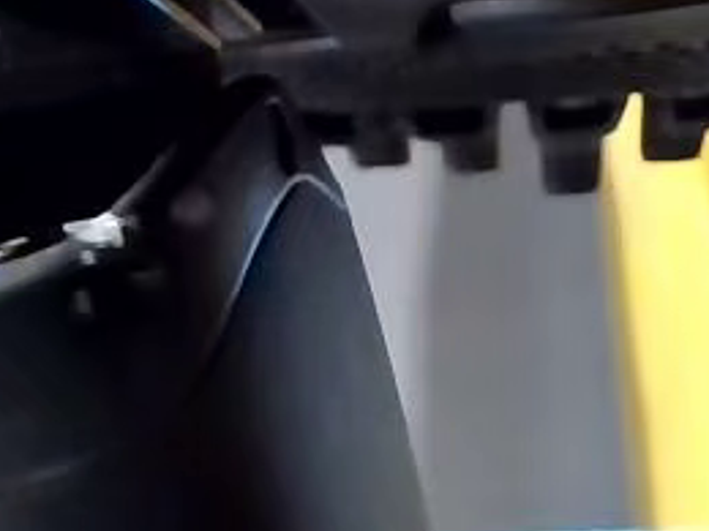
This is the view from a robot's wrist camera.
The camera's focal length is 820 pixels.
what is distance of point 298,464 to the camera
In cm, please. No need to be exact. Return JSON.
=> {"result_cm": 7}
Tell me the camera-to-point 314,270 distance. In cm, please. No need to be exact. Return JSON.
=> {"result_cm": 7}
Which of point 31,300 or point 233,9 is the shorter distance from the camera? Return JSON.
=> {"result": "point 31,300"}
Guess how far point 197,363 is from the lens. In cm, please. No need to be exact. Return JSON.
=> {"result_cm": 6}
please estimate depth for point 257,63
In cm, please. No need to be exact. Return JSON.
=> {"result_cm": 8}
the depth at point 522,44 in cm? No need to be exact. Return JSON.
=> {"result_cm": 8}
